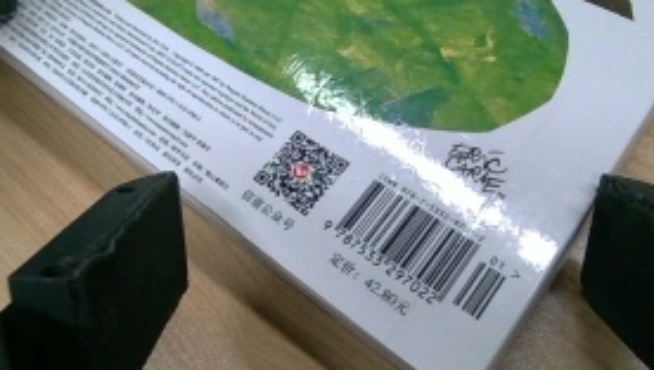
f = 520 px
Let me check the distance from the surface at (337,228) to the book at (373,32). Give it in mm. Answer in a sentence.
The estimated distance from the book at (373,32) to the surface at (337,228) is 45 mm.
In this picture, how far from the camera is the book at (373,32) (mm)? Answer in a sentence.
From the viewpoint of this photo, the book at (373,32) is 110 mm away.
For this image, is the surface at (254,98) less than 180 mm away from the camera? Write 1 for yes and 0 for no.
1
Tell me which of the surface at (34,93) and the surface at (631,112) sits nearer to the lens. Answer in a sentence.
Of the surface at (34,93) and the surface at (631,112), the lower depth value goes to the surface at (631,112).
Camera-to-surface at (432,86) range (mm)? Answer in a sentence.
In this image, the depth of the surface at (432,86) is roughly 101 mm.
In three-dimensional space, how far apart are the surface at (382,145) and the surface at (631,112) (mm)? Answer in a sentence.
The actual distance between the surface at (382,145) and the surface at (631,112) is close to 46 mm.
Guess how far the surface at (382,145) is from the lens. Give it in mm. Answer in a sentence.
The depth at the surface at (382,145) is 98 mm.
